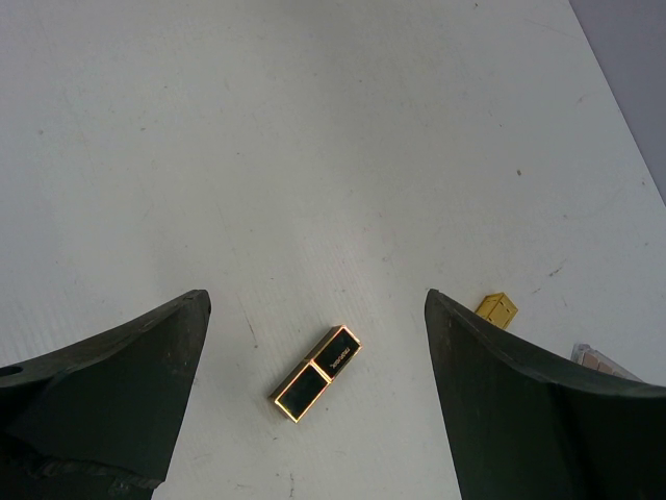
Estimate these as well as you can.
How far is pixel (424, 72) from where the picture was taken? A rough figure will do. 17 inches
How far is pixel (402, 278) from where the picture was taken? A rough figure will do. 14 inches
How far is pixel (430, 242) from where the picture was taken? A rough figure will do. 15 inches
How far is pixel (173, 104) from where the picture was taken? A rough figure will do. 13 inches
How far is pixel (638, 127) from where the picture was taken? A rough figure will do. 20 inches
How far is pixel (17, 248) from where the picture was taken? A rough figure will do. 10 inches
